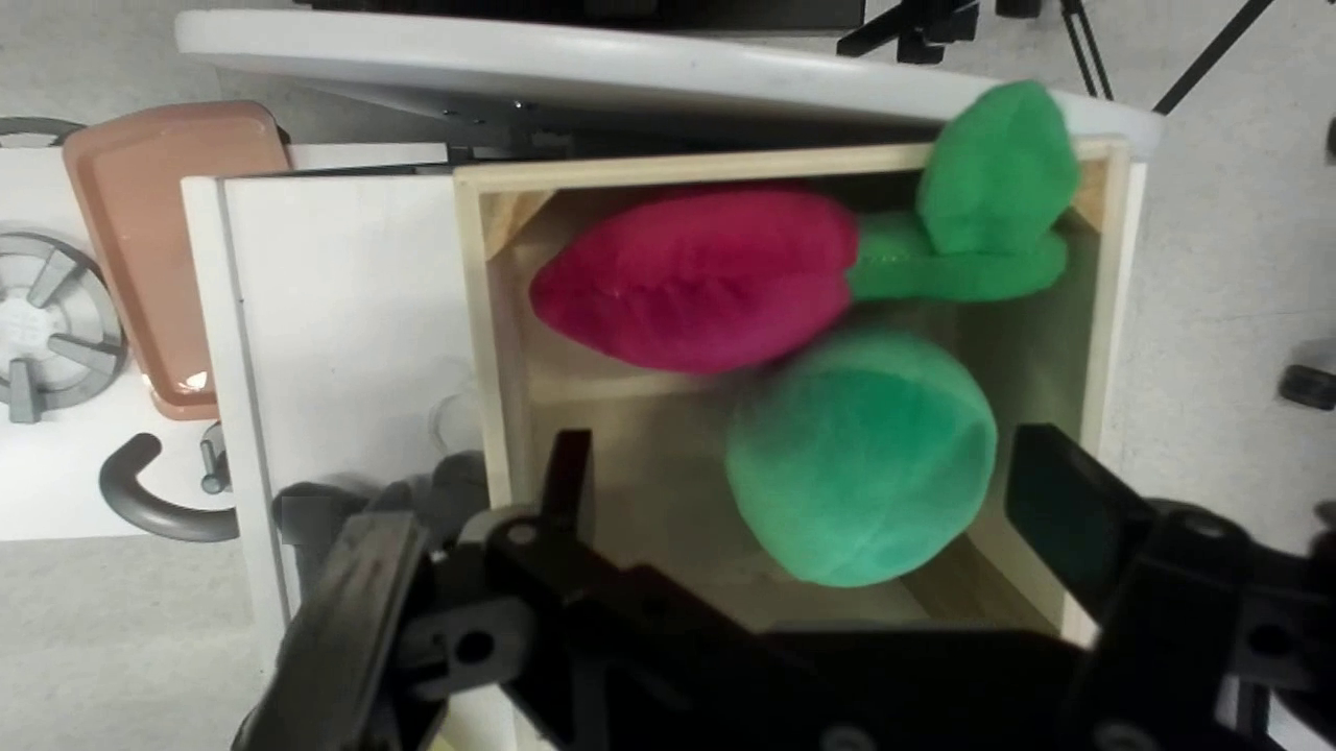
the green plushie at pixel (860, 452)_width (m):
0.06
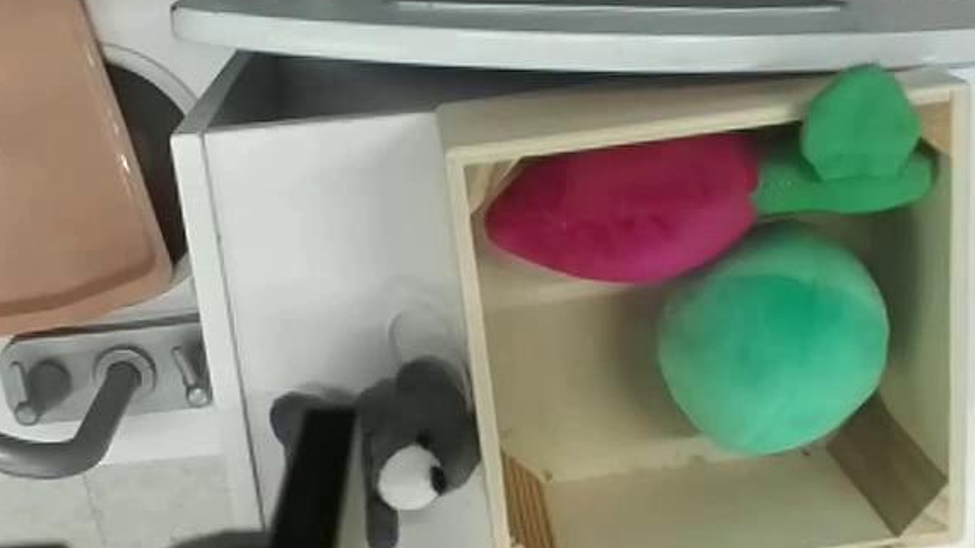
the green plush at pixel (777, 321)_width (m):
0.06
